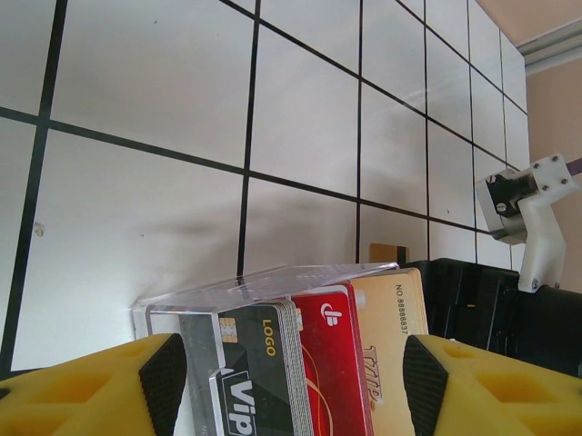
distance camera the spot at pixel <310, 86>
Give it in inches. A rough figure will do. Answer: 10
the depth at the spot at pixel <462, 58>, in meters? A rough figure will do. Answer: 0.42
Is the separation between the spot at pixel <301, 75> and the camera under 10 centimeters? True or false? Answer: False
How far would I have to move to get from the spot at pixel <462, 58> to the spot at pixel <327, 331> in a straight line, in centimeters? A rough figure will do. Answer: 39
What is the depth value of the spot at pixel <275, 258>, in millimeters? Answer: 216
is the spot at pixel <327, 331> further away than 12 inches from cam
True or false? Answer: False
